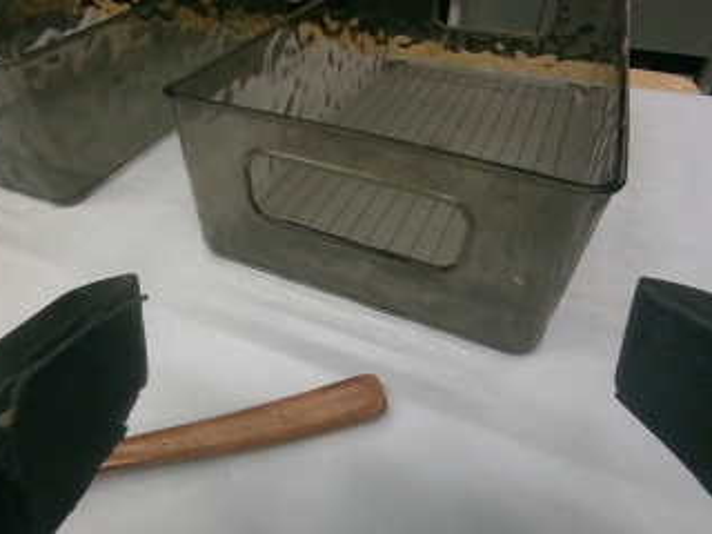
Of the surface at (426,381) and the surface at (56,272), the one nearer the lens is the surface at (426,381).
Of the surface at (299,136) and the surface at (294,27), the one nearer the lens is the surface at (299,136).
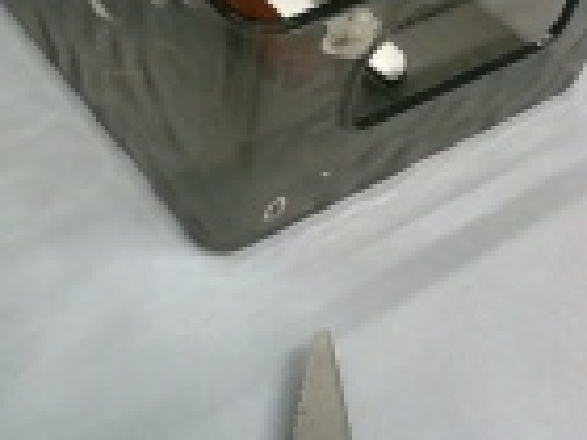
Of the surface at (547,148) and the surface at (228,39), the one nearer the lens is the surface at (228,39).
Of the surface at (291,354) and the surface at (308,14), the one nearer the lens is the surface at (308,14).
